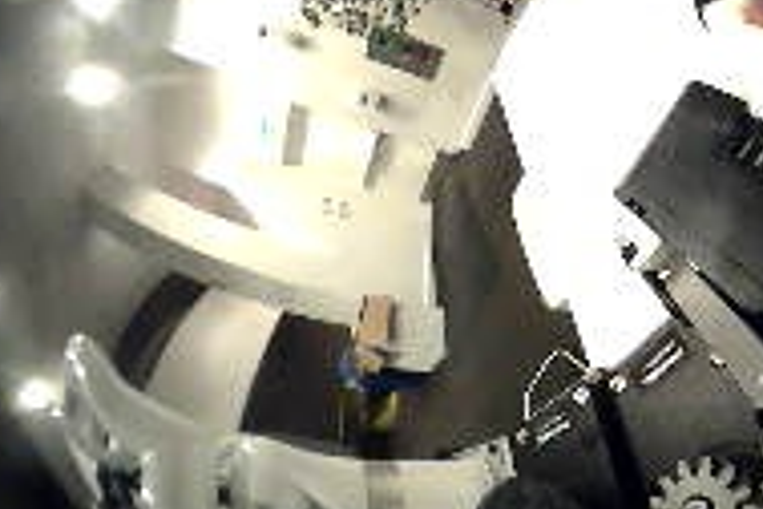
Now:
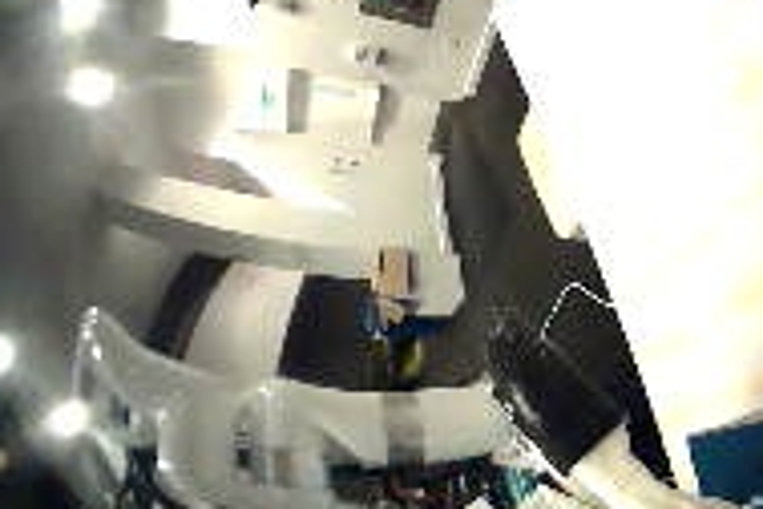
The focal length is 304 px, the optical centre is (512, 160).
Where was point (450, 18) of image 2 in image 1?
[451, 72]
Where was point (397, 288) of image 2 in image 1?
[377, 338]
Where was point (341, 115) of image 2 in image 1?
[336, 154]
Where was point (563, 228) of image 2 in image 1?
[551, 296]
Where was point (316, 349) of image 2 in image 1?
[286, 388]
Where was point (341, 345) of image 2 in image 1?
[312, 387]
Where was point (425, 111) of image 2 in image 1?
[421, 160]
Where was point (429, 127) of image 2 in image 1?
[423, 177]
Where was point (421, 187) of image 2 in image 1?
[410, 238]
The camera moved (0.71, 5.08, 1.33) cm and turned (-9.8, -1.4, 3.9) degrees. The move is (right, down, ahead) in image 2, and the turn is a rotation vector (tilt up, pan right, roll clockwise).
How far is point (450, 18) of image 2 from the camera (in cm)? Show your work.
Match in image 1: (451, 72)
Lens distortion: too large to triangulate
Depth ≈ 290.0 cm
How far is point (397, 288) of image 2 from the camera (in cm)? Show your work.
Match in image 1: (377, 338)
Lens distortion: too large to triangulate
Depth ≈ 238.4 cm
